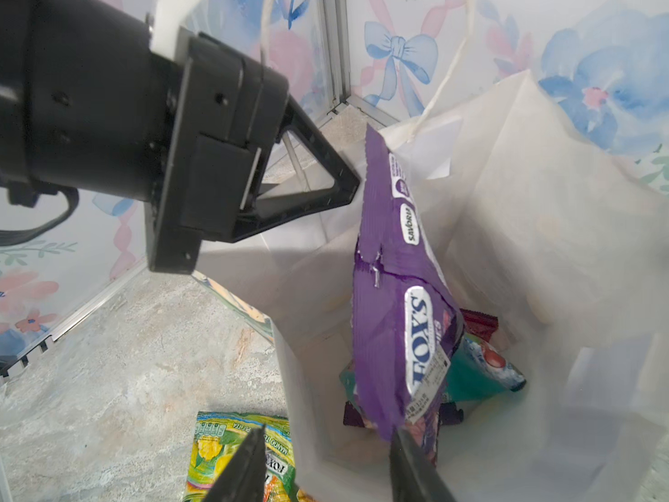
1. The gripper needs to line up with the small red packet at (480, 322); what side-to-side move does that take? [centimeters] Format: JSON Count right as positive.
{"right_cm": 15.8}
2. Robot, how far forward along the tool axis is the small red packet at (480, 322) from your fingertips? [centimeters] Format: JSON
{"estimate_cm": 19.0}
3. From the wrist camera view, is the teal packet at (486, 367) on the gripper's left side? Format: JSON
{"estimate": false}
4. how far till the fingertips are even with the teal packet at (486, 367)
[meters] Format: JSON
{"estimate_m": 0.105}
